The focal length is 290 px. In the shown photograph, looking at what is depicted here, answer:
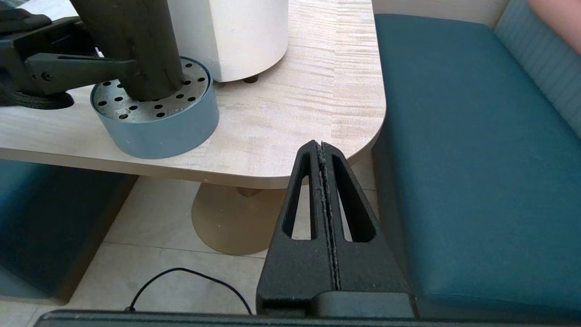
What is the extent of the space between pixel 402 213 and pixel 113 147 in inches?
22.74

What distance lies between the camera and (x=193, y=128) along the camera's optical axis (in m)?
0.297

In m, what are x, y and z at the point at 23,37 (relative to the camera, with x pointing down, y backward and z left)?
(-0.098, -0.224, 0.208)

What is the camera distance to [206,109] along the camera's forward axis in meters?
0.304

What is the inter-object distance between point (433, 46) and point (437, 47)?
0.65 inches

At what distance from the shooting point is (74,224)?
82.7cm

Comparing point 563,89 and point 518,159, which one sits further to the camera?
point 563,89

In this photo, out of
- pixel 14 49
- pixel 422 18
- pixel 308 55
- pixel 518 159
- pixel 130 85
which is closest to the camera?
pixel 14 49

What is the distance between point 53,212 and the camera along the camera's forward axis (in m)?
0.745

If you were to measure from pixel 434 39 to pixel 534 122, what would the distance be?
1.545ft

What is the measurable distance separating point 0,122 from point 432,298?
2.296ft

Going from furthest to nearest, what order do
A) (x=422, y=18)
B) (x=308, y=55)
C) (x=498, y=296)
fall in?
(x=422, y=18), (x=498, y=296), (x=308, y=55)

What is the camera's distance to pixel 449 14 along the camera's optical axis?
1.199 metres

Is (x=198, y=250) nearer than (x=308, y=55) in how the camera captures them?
No

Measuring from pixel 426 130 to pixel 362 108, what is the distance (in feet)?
1.583

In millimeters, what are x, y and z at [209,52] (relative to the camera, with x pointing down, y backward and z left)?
(-129, -340, 97)

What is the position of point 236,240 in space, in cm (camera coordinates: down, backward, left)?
(27.0, -101.9, 19.4)

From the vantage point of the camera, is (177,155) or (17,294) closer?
(177,155)

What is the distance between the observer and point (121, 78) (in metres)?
0.246

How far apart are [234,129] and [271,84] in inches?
3.82

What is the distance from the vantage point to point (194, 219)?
105.5cm

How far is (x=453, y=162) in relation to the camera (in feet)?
2.282

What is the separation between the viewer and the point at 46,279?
2.492 ft
